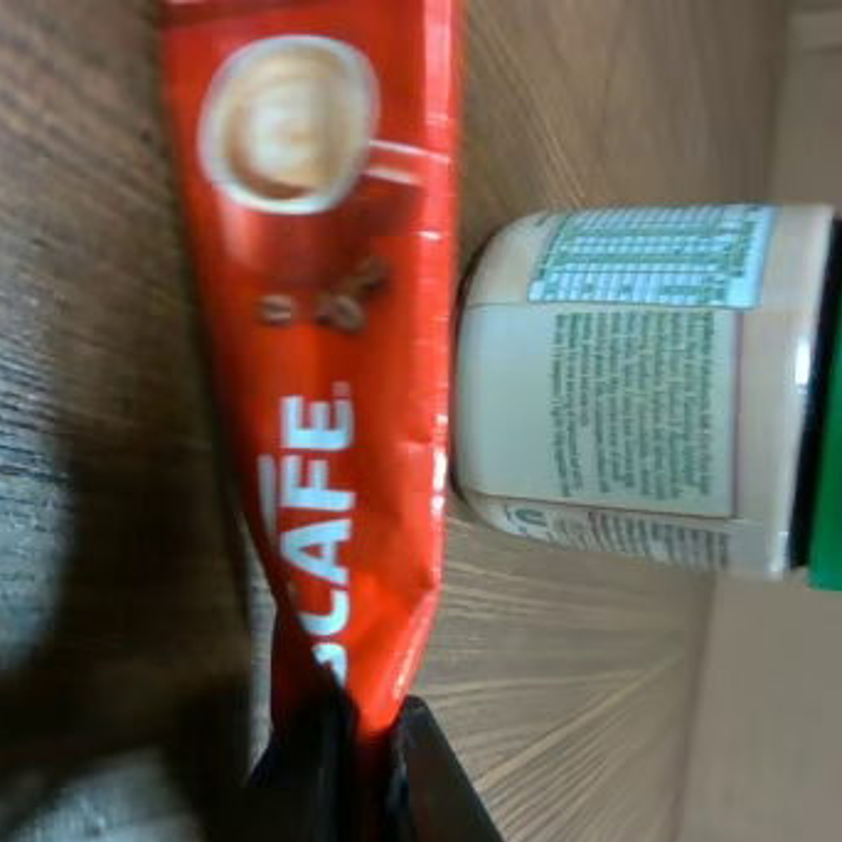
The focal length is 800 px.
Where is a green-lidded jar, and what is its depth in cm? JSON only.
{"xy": [739, 407], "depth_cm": 12.0}
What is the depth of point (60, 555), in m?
0.077
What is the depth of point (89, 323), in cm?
7.7
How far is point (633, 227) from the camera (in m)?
0.138
